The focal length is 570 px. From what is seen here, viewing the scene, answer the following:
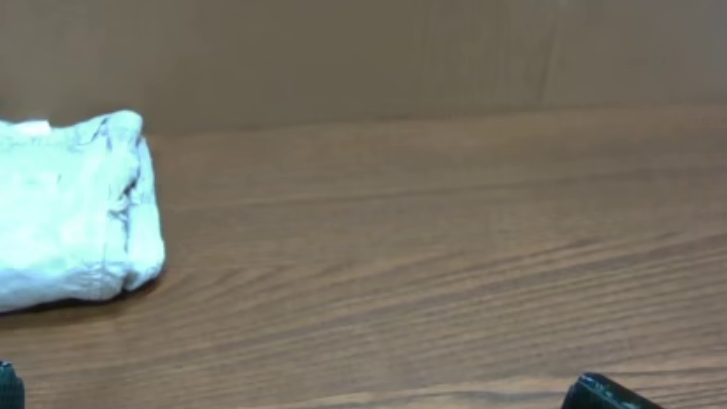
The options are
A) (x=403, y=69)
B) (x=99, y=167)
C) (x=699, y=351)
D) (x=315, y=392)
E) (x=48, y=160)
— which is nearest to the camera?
(x=315, y=392)

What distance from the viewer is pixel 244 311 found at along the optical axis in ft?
1.172

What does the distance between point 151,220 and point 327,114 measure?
27.5 centimetres

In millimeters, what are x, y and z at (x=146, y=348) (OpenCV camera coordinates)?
(-127, 85, 323)

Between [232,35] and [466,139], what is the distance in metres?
0.257

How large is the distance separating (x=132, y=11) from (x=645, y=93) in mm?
572

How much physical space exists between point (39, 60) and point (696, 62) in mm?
708

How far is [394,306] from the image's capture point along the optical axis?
0.371 m

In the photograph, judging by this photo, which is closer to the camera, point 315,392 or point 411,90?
point 315,392

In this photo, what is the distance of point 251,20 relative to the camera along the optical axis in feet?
1.777

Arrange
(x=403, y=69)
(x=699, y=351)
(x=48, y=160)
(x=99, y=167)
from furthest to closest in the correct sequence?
1. (x=403, y=69)
2. (x=48, y=160)
3. (x=99, y=167)
4. (x=699, y=351)

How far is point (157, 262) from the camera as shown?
35.7 centimetres

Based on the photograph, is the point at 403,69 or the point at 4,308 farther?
the point at 403,69

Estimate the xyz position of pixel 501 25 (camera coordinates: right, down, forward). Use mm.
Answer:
(141, -186, 608)

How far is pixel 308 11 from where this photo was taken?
55.1cm

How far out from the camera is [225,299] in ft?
1.200

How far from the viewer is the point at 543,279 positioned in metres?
0.405

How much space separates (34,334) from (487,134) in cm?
46.0

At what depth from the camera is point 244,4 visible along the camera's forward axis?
53.3cm

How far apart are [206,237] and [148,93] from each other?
216 mm

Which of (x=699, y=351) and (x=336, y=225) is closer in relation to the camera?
(x=699, y=351)

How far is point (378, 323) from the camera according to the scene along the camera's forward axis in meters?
0.355

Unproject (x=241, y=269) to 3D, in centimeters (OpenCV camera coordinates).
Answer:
(-8.6, 4.5, 39.2)
